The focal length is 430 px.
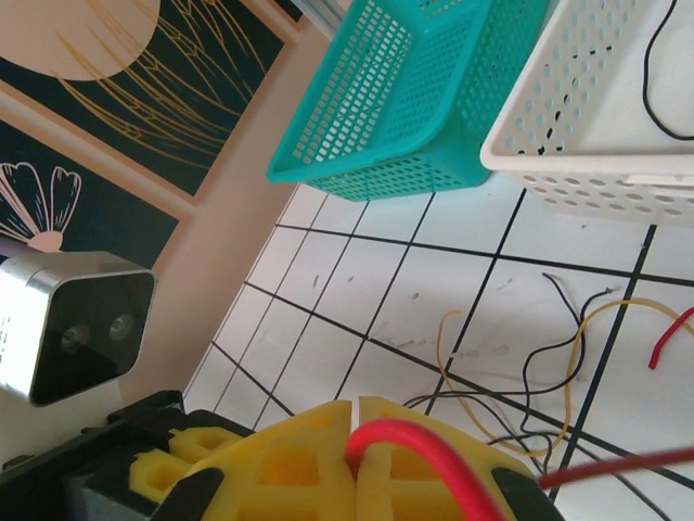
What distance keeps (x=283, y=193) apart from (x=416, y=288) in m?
0.429

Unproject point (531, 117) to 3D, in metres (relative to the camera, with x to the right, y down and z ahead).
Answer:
(0.128, -0.102, 0.294)

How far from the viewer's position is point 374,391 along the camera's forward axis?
364mm

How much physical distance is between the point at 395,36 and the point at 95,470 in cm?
60.4

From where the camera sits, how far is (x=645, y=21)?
33.0cm

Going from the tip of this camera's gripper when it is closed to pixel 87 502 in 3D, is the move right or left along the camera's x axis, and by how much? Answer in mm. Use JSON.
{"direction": "left", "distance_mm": 76}

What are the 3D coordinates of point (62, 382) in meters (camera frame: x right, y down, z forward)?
(-0.086, 0.036, 0.128)

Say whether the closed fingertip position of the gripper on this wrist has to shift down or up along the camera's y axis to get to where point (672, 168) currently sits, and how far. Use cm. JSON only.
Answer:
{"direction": "up", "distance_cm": 7.7}

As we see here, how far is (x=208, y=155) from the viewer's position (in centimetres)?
67.7

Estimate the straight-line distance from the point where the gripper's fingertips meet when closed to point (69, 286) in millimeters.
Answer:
91

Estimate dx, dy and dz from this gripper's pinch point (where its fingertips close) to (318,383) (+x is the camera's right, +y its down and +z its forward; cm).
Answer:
(-3.0, 8.2, 32.7)

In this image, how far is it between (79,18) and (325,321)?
1.706ft

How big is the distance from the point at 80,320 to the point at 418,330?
0.274m

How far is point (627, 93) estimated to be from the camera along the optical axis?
0.315m

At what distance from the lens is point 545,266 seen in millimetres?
302

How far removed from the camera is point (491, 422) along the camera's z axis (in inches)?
10.95

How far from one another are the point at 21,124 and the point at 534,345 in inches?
25.25

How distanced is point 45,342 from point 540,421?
255mm

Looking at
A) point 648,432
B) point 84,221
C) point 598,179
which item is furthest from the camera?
point 84,221

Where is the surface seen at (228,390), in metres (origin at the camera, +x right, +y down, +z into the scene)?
(-0.149, 0.157, 0.537)

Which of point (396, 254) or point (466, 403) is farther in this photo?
point (396, 254)

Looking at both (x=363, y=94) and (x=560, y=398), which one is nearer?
(x=560, y=398)

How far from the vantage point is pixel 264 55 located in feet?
2.325

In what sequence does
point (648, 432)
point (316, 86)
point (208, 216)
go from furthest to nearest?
point (208, 216) → point (316, 86) → point (648, 432)

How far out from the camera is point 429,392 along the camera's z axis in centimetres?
32.4

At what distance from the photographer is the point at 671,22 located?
31.7 centimetres

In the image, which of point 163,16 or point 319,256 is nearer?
point 319,256
